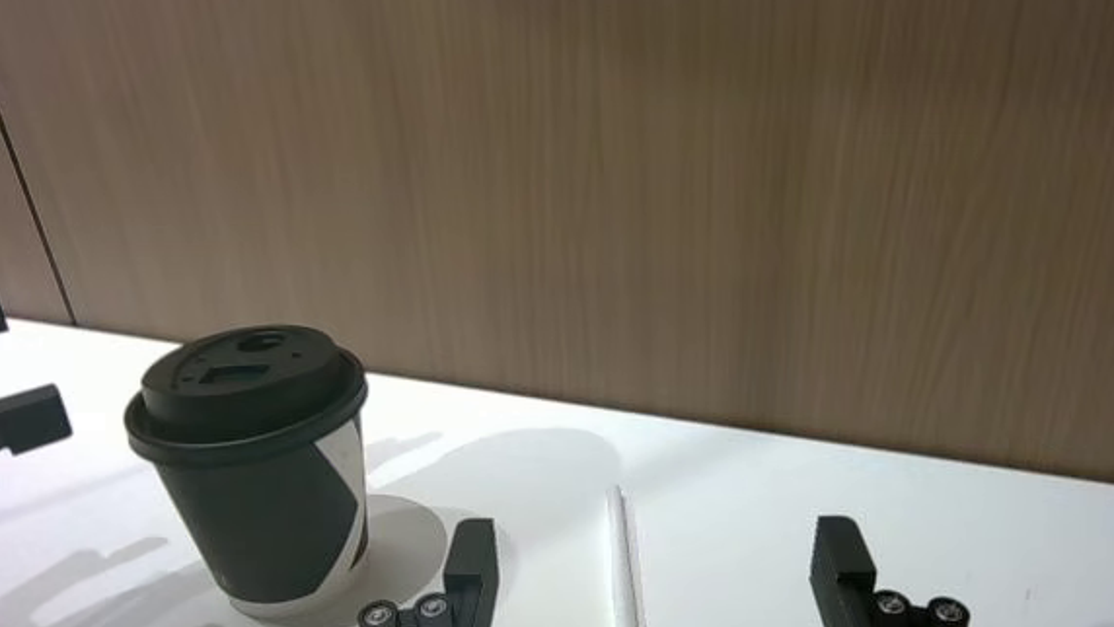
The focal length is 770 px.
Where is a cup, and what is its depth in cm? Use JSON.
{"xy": [246, 419], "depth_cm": 27.1}
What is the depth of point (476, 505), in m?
0.387
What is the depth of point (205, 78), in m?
0.439
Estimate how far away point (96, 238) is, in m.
0.532
